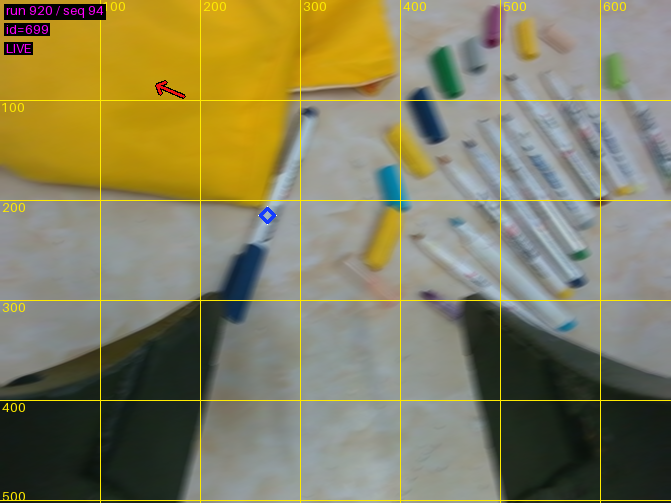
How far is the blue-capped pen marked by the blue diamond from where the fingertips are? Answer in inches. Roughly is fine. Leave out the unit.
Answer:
4
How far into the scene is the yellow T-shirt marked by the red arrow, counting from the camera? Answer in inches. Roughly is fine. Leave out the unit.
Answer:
8
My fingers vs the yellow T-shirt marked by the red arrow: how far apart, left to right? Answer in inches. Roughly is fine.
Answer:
left: 4
